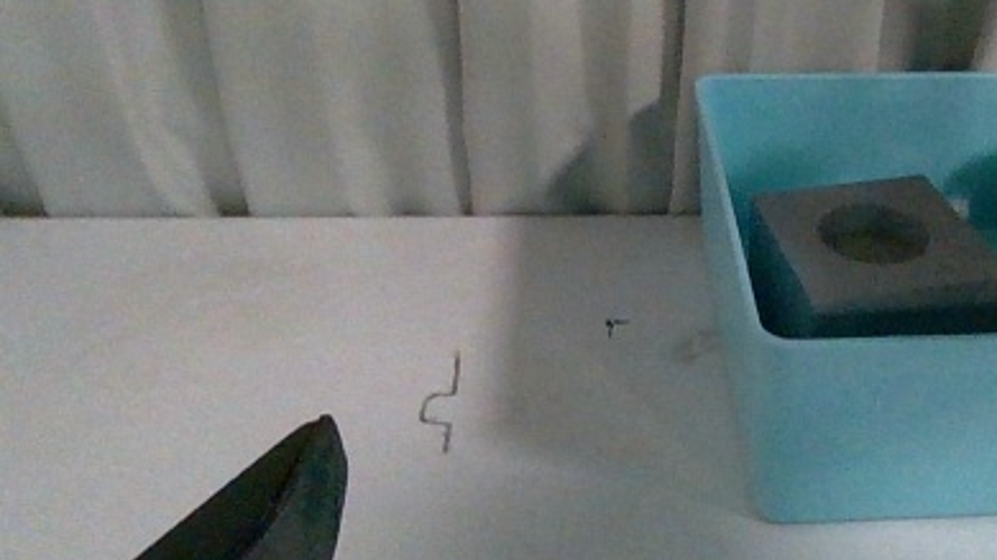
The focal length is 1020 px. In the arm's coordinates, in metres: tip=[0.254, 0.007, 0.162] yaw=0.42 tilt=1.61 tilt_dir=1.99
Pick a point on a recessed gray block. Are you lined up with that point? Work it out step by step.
Recessed gray block: pixel (865, 259)
Going straight down, the gripper lands: below the image
Error right in the image ≈ 0.097 m
Error up in the image ≈ 0.316 m
Image right, in the arm's axes = (cos(yaw), sin(yaw)) = (cos(0.42), sin(0.42)) = (0.913, 0.408)
Image up, in the arm's axes = (-sin(yaw), cos(yaw)) = (-0.408, 0.913)
Move = error right · image right + error up · image up = 0.097 · (0.913, 0.408) + 0.316 · (-0.408, 0.913) = (-0.040, 0.328) m
New position = tip + move = (0.254, 0.007) + (-0.040, 0.328) = (0.214, 0.335) m
Distance to move = √((-0.040)² + 0.328²) = 0.330 m
Lined up (within 0.02 m)? 0.330 ≥ 0.02, so no
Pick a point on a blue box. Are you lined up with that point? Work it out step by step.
Blue box: pixel (944, 425)
Going straight down, the gripper lands: below the image
Error right in the image ≈ 0.114 m
Error up in the image ≈ 0.227 m
Image right, in the arm's axes = (cos(yaw), sin(yaw)) = (cos(0.42), sin(0.42)) = (0.913, 0.408)
Image up, in the arm's axes = (-sin(yaw), cos(yaw)) = (-0.408, 0.913)
Move = error right · image right + error up · image up = 0.114 · (0.913, 0.408) + 0.227 · (-0.408, 0.913) = (0.011, 0.254) m
New position = tip + move = (0.254, 0.007) + (0.011, 0.254) = (0.265, 0.261) m
Distance to move = √(0.011² + 0.254²) = 0.254 m
Lined up (within 0.02 m)? 0.254 ≥ 0.02, so no
